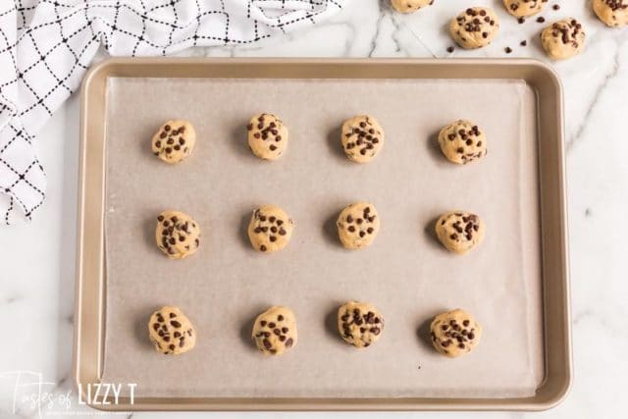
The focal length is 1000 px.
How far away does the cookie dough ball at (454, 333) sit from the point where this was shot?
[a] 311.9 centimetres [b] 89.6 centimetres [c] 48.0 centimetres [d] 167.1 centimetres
[b]
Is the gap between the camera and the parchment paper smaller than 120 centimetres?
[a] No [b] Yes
[b]
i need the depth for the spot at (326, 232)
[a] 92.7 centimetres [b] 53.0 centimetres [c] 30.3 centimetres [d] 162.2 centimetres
[a]
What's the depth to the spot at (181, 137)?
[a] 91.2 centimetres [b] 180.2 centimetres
[a]
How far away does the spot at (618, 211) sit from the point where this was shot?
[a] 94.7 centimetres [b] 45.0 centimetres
[a]
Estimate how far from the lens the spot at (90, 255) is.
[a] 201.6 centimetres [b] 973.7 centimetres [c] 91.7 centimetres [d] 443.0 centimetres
[c]
